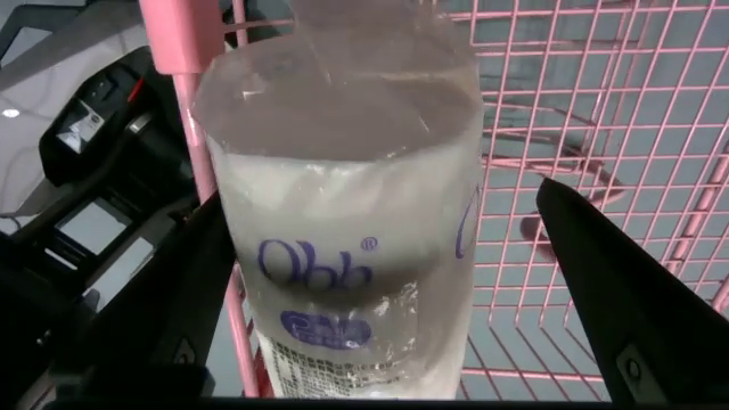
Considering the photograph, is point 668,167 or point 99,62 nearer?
point 668,167

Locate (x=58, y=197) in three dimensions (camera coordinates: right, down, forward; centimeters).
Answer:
(-54.3, -1.2, 67.6)

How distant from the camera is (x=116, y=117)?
0.633m

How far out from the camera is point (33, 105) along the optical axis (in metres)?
0.590

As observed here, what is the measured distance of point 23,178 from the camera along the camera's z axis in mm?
650

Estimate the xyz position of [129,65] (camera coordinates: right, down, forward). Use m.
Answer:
(-0.359, -0.216, 0.583)

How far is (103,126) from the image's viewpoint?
25.27 inches

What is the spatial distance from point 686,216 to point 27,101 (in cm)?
86.5

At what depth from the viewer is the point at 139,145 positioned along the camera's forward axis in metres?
0.655

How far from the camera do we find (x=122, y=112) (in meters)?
0.627

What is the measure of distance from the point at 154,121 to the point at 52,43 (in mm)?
165

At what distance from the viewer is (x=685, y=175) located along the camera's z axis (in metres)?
0.317

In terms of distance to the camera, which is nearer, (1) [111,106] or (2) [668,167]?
(2) [668,167]

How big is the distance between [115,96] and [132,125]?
0.170ft

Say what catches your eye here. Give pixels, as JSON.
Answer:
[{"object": "pink wire cart", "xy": [592, 103]}, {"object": "clear-wrapped white cylindrical pack", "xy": [341, 171]}]

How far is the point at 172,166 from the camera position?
2.228ft

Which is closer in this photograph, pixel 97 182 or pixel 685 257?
pixel 685 257
